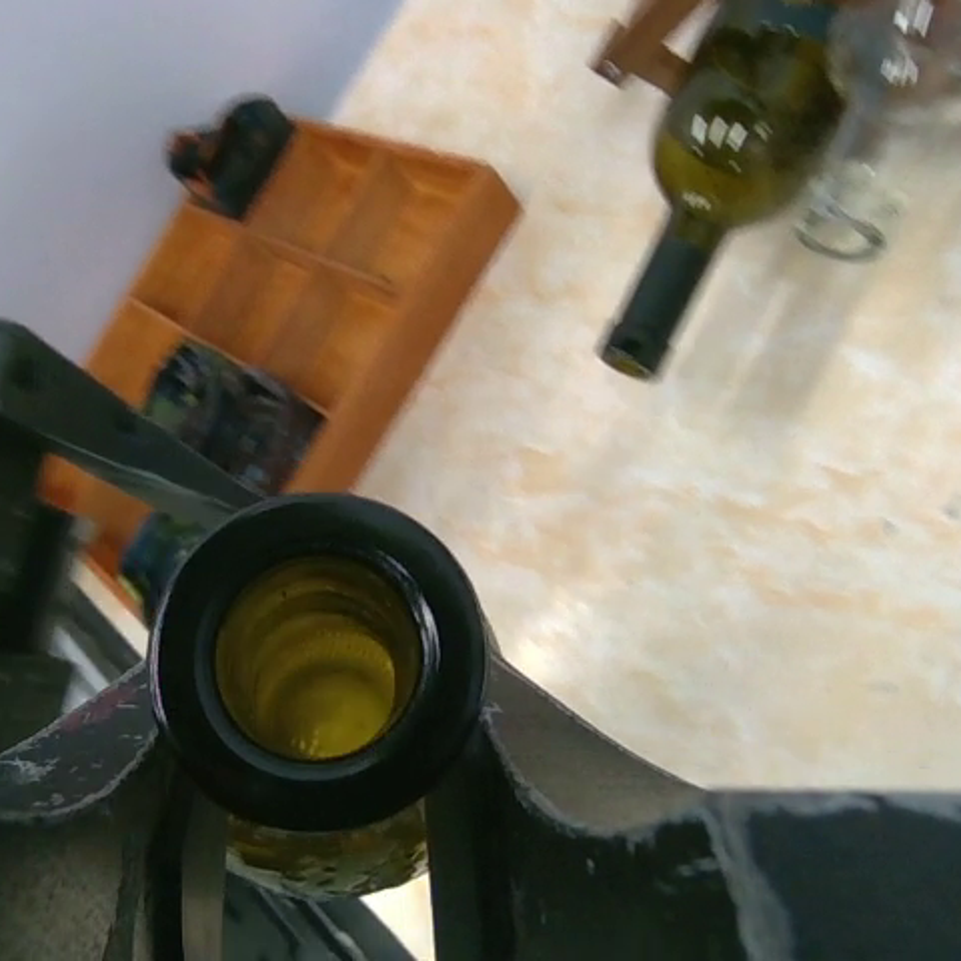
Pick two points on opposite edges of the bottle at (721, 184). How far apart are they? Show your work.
Real span ~ 5.8 cm
Edge pixels: (656, 151), (775, 212)
Span in the image = sqrt((775 - 656)**2 + (212 - 151)**2) = 134 px
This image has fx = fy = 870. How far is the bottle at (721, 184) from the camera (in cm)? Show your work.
Depth = focal length * real span / span in the image = 870 * 5.8 / 134 = 37.7 cm
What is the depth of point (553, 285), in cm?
51.0
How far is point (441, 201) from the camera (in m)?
0.575
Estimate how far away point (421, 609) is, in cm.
9.2
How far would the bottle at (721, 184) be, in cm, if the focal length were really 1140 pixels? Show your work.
Depth = focal length * real span / span in the image = 1140 * 5.8 / 134 = 49.3 cm
